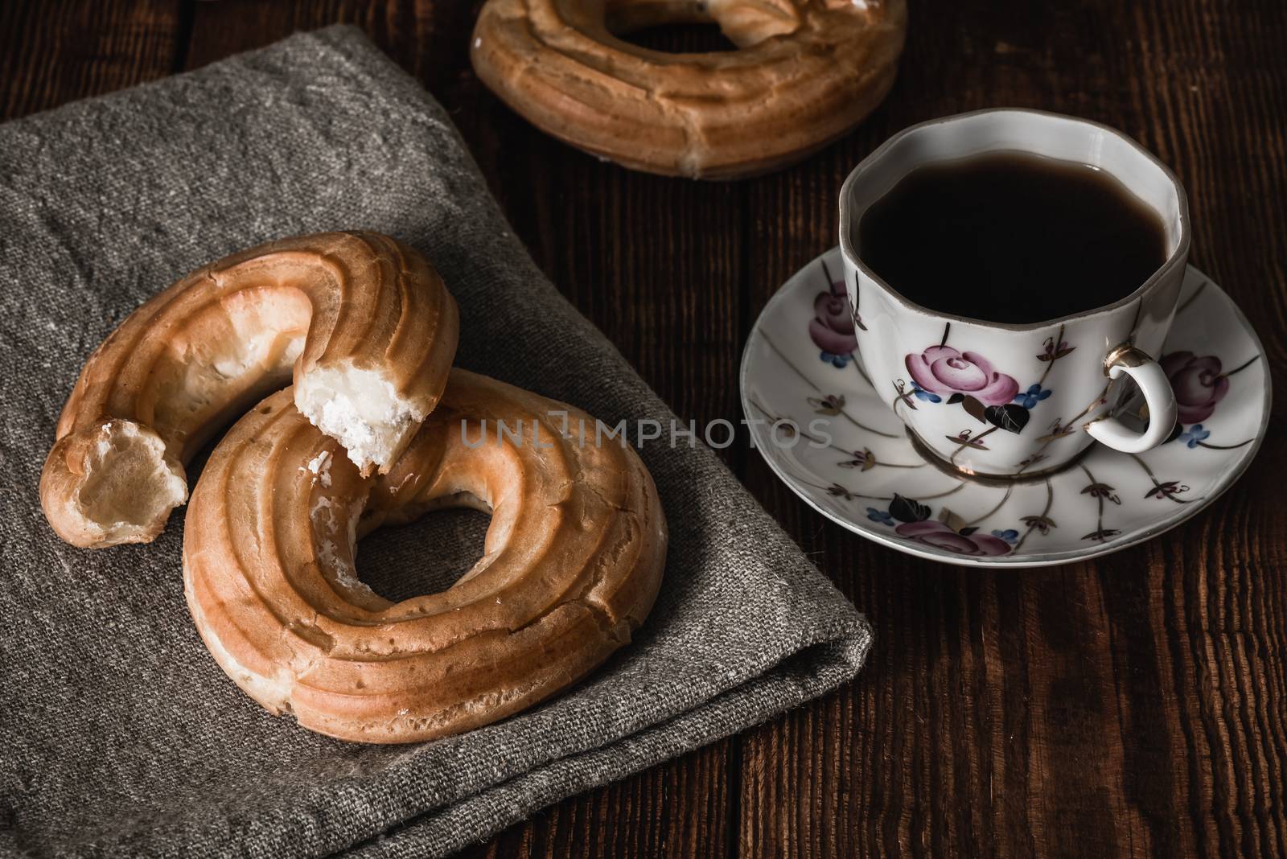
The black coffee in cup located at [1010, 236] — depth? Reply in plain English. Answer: It's 0.529m away.
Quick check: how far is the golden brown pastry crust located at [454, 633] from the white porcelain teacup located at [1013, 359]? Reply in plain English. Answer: It's about 0.149m.
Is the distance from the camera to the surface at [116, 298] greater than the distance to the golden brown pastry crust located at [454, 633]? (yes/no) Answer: yes
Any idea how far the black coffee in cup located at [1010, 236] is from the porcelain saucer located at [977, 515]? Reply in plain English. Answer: Around 0.072m.
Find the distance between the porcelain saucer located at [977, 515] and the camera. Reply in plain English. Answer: 0.536m.
